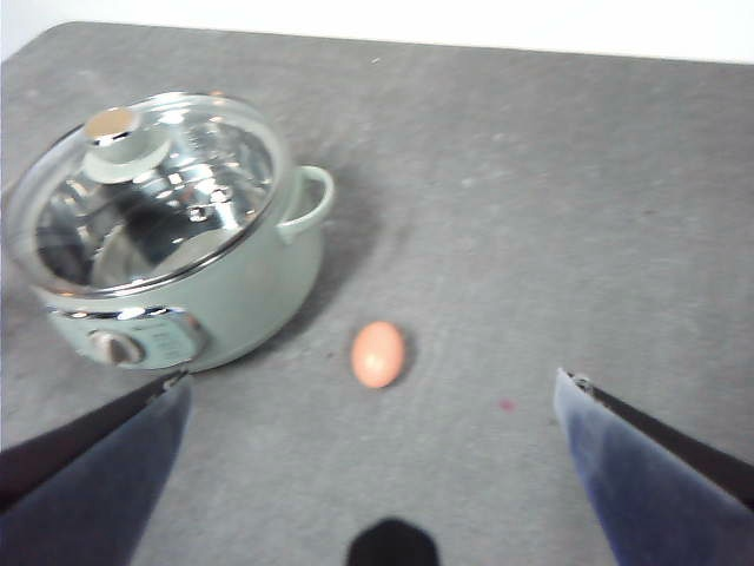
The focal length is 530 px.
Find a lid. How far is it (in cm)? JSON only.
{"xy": [153, 188], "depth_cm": 50.1}
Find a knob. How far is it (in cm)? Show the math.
Pixel: (116, 348)
Edges: (93, 347), (140, 347)
Apparent size = 140 - 93 = 47 px
Actual size ≈ 3.4 cm
Distance = focal length · actual size / apparent size = 530 · 3.4 / 47 = 38.3 cm
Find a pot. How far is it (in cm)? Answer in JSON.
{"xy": [163, 235], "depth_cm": 52.4}
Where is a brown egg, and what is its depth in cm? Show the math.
Pixel: (378, 353)
Edges: (378, 322), (378, 387)
Apparent size = 387 - 322 = 65 px
Actual size ≈ 5.4 cm
Distance = focal length · actual size / apparent size = 530 · 5.4 / 65 = 44.0 cm
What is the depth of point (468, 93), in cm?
67.8
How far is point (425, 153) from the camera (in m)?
0.62
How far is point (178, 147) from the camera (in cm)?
48.5
